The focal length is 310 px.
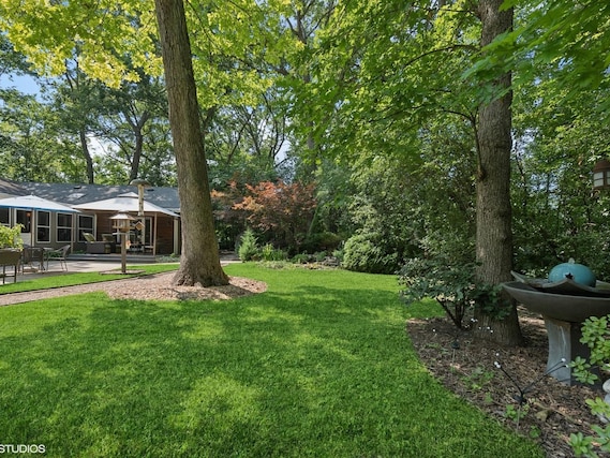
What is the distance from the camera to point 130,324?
160 inches

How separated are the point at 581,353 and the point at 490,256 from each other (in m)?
1.20

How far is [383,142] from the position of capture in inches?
173

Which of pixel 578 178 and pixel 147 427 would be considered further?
pixel 578 178

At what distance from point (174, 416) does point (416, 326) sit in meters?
3.24

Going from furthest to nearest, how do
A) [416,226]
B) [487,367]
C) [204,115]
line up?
[204,115] → [416,226] → [487,367]

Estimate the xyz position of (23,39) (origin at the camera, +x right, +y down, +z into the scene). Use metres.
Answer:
(-6.42, -4.32, 7.00)

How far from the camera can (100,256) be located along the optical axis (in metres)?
14.0

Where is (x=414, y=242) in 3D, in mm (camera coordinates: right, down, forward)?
(3227, 412, 9280)

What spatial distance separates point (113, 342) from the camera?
3.39m

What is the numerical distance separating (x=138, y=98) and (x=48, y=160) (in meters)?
9.65

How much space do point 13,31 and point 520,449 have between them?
36.7ft

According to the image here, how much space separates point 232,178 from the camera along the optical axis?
55.1 feet

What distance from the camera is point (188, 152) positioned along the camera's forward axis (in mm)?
6112

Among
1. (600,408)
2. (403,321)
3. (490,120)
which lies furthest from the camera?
(403,321)

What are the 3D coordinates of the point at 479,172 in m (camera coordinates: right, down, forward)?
(2.03, -0.66, 3.65)

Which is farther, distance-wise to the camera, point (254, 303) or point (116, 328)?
point (254, 303)

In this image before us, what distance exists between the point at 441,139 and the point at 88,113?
22.2 metres

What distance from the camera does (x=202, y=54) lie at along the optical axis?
868 centimetres

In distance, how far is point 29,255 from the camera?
8210 mm

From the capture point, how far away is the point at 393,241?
1006 centimetres

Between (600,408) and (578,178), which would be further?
(578,178)

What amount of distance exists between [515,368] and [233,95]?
9.99 metres
